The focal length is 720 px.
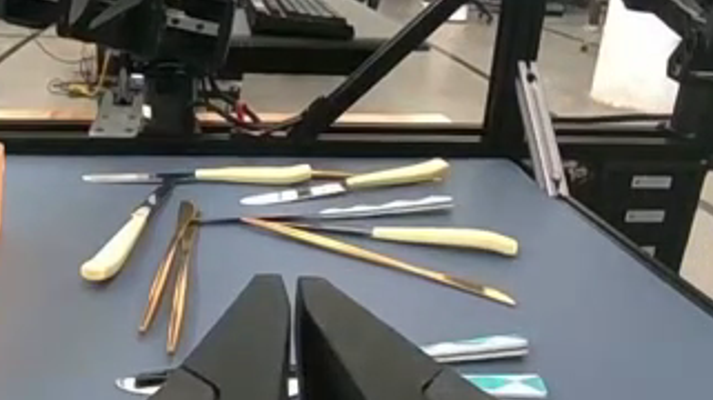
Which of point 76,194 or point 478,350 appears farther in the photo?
point 76,194

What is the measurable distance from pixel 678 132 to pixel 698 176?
0.174 feet

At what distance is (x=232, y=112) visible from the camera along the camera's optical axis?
797mm

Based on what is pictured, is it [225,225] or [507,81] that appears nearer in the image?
[225,225]

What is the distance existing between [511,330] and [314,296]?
39.4cm

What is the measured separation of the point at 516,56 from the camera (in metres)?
0.778

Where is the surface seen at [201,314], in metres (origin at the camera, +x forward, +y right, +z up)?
(0.449, -0.099, -0.072)

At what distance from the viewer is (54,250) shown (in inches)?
19.82

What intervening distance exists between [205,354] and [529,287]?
0.476m

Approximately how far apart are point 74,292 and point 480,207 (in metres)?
0.366

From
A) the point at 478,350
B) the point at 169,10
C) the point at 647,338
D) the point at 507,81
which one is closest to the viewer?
the point at 478,350

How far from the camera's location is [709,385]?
0.441 meters

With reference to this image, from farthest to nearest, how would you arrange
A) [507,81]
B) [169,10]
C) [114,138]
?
[507,81] → [114,138] → [169,10]

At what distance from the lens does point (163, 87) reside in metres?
0.716

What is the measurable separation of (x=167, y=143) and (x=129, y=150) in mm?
40

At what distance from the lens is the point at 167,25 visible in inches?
21.64

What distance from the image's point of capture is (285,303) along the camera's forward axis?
9.4 centimetres

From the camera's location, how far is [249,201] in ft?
2.047

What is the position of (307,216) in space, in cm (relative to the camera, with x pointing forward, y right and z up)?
(60.4, -4.3, -1.4)

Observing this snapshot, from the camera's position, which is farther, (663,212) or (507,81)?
(663,212)

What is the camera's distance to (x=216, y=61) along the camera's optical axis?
1.855 feet

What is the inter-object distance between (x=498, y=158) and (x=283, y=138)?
233 millimetres

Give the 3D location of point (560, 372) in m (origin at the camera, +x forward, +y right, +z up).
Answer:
(0.435, 0.112, -0.097)
